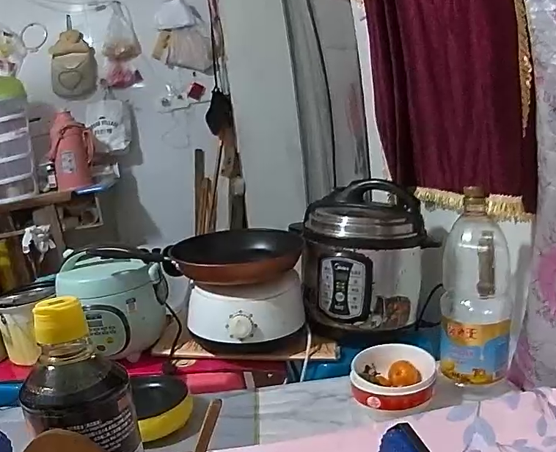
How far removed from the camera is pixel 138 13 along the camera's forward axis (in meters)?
2.092

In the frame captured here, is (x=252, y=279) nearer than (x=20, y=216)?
Yes

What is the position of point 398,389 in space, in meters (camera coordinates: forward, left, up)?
(0.522, -0.156, -0.196)

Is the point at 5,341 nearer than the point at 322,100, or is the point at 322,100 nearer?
the point at 5,341

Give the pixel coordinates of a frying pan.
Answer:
(232, 256)

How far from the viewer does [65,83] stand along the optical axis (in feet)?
6.734

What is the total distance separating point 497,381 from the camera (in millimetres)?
567

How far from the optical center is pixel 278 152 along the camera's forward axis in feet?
7.127

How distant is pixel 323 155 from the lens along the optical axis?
219.2cm

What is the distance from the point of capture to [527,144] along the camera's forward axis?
535 millimetres

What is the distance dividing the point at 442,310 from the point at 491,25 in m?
0.404

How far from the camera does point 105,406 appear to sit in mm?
236

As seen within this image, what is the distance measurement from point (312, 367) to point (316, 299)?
13.0 cm

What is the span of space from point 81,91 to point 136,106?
0.299 metres

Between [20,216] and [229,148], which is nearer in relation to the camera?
[20,216]

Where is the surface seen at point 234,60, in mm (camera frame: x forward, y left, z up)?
(2063, 181, 798)

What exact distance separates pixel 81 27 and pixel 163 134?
0.751 meters

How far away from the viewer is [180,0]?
2.098m
